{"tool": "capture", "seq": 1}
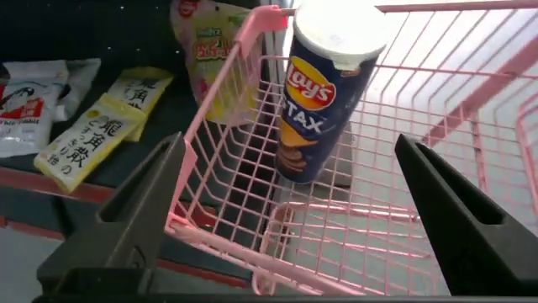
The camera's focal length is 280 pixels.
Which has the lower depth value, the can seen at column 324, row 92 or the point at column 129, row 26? the can seen at column 324, row 92
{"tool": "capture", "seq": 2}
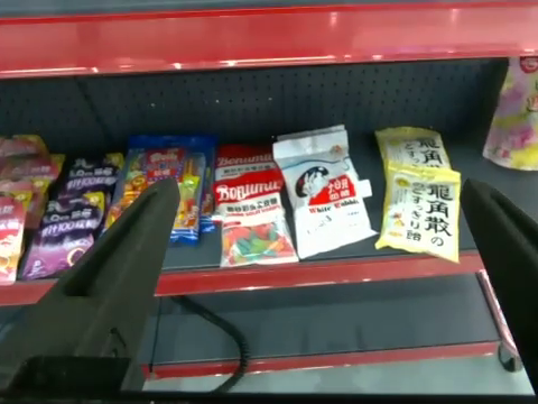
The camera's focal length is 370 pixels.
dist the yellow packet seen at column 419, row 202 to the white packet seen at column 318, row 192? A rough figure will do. around 7 inches
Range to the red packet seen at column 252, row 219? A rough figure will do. around 25 inches
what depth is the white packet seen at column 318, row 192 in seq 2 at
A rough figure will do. around 25 inches
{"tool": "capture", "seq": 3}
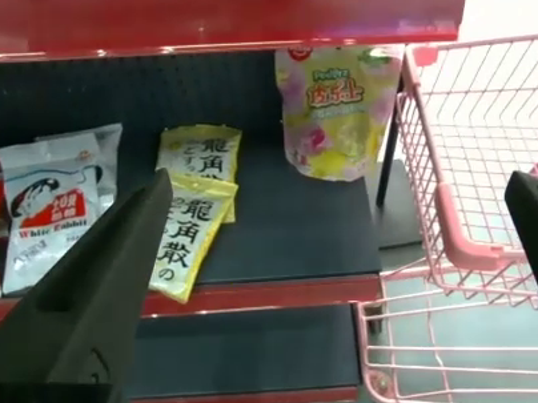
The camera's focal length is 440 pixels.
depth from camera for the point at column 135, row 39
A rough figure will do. around 11 inches
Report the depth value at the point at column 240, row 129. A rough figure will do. around 30 inches
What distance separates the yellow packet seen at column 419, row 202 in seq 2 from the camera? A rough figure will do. around 25 inches
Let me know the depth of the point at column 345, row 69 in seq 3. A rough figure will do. around 23 inches
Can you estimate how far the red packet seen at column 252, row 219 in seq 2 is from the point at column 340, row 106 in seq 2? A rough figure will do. around 11 inches
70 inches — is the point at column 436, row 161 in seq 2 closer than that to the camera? yes
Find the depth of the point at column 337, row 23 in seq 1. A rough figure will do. around 8 inches
